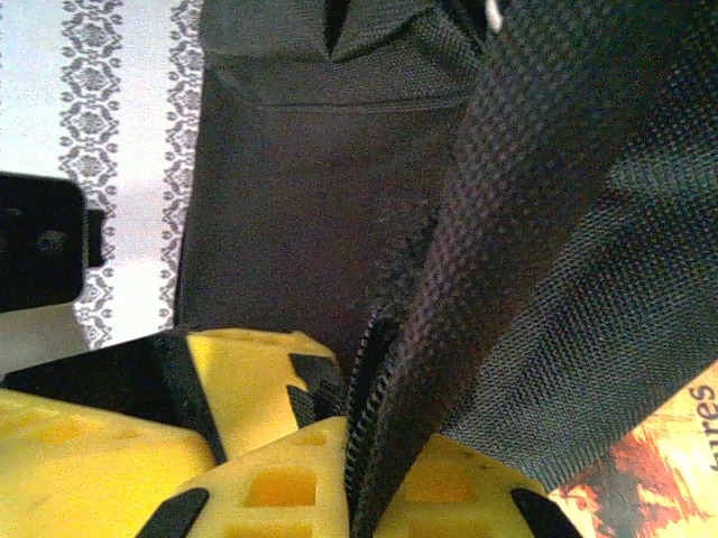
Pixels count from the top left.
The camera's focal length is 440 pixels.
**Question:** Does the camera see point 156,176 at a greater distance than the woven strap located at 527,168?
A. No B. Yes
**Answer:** B. Yes

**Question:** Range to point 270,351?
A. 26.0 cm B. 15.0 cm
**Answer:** B. 15.0 cm

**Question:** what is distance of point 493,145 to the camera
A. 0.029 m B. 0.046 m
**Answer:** B. 0.046 m

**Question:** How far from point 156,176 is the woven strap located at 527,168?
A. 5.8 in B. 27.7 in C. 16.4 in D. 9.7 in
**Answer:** B. 27.7 in

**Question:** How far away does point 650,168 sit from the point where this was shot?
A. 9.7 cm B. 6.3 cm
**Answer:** A. 9.7 cm

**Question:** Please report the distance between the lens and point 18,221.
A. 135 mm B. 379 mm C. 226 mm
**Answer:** A. 135 mm

